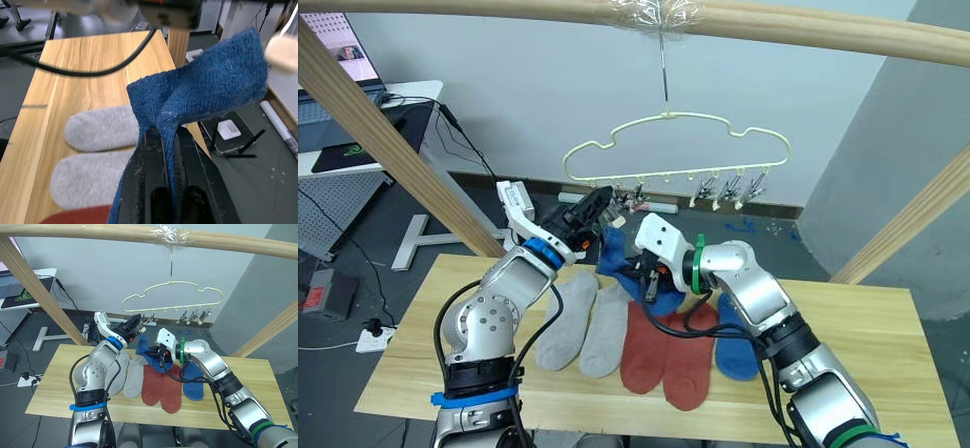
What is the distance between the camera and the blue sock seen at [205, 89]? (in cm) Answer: 8.5 centimetres.
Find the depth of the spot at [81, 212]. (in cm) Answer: Maybe 19.5 centimetres.
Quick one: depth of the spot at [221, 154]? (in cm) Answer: About 92.2 centimetres.
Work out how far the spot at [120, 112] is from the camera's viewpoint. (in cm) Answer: It's 28.3 centimetres away.
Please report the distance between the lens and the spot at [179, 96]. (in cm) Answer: Close to 9.0 centimetres.
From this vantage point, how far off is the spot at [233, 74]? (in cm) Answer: Around 7.9 centimetres.
